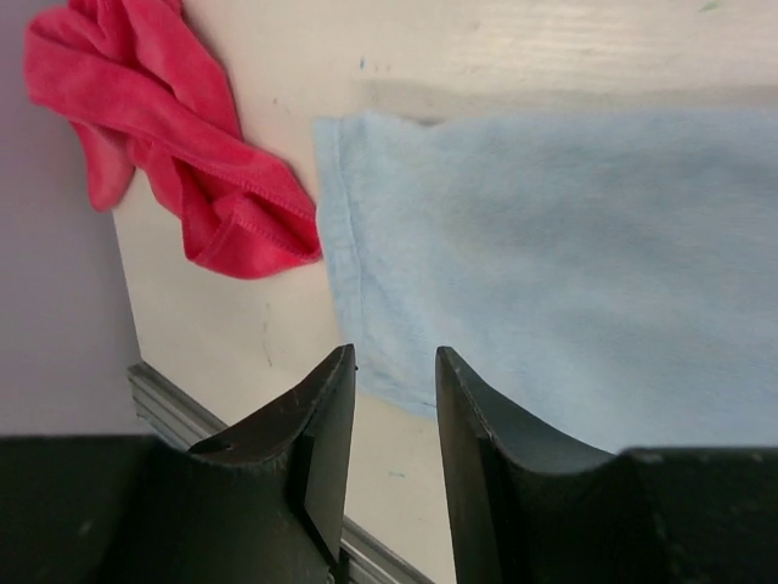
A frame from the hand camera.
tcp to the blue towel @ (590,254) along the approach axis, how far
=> 6.9 cm.
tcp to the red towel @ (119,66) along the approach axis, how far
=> 26.9 cm.
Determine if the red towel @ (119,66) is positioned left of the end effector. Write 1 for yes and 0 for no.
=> 1
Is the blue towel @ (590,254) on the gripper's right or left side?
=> Right.
